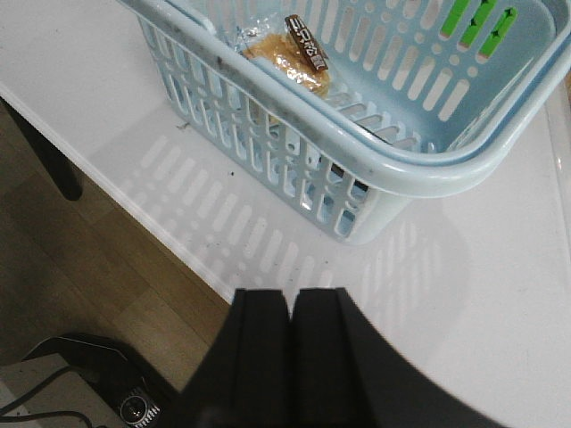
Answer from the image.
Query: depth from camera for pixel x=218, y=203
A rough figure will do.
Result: That's 0.41 metres.
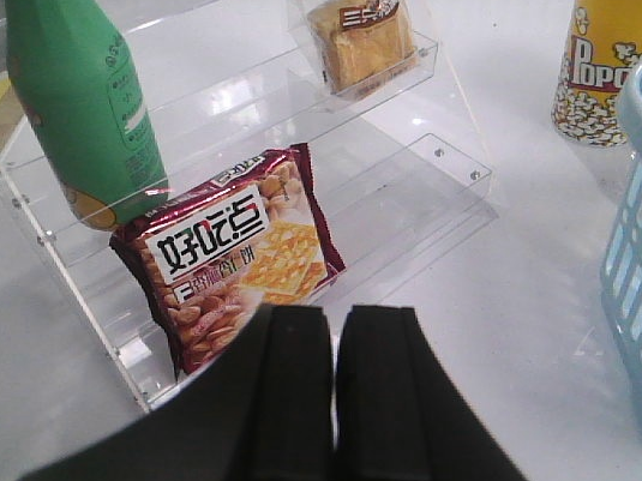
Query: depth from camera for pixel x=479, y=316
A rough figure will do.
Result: That's 0.46 metres.
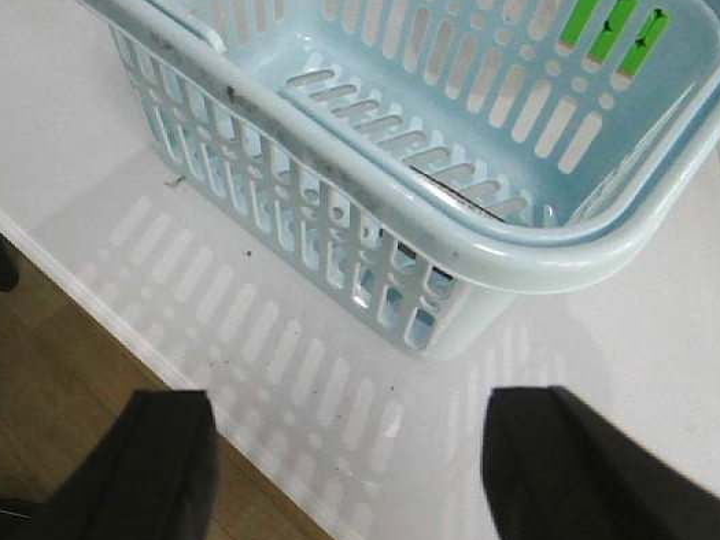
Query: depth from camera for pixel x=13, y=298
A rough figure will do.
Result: That's 1.30 metres.
